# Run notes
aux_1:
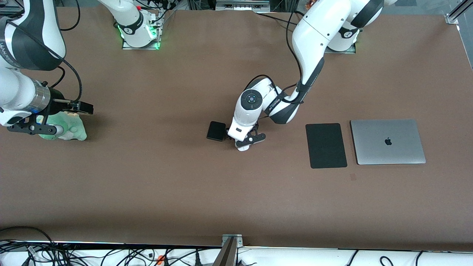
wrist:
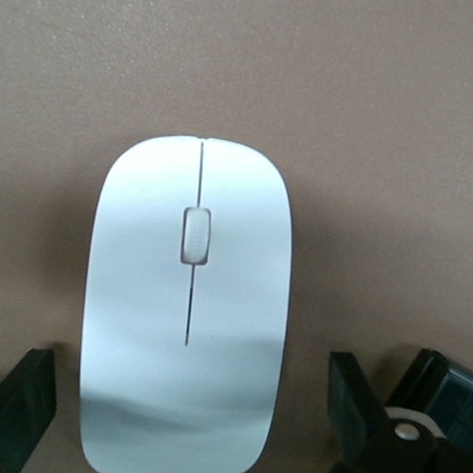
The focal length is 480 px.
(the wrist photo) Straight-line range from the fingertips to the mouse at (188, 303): 3 cm.
